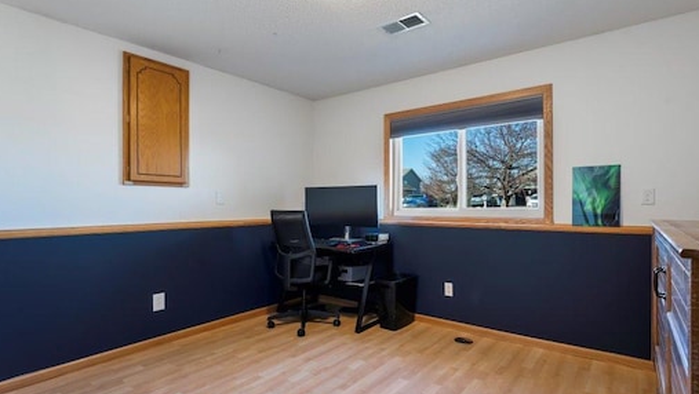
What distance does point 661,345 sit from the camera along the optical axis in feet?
5.13

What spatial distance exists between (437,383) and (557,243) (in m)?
1.37

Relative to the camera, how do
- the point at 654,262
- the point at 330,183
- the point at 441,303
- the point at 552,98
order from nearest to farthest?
1. the point at 654,262
2. the point at 552,98
3. the point at 441,303
4. the point at 330,183

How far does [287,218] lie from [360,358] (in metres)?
1.28

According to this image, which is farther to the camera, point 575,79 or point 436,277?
point 436,277

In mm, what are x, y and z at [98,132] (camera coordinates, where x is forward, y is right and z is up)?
(2726, -1787, 459)

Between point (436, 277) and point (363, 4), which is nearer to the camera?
point (363, 4)

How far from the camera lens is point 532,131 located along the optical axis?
300 cm

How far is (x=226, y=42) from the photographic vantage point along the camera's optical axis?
285cm

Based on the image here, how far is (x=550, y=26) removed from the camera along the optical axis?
248cm

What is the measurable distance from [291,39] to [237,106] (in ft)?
3.78

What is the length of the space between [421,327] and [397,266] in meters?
0.60

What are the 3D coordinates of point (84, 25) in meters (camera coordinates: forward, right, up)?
(2.61, -1.81, 1.18)

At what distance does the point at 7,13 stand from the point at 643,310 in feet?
14.6

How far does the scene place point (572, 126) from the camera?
270cm

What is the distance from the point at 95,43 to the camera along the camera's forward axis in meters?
2.72

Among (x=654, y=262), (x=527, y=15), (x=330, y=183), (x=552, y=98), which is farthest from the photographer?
(x=330, y=183)

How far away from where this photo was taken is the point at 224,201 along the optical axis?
3.54 m

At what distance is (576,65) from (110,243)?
3.66m

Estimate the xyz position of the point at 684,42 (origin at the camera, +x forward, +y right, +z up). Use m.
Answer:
(2.27, 2.16, 1.00)

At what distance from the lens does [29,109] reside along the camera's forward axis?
8.02 ft

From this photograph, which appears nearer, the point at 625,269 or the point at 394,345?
the point at 625,269

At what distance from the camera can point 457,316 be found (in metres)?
3.22
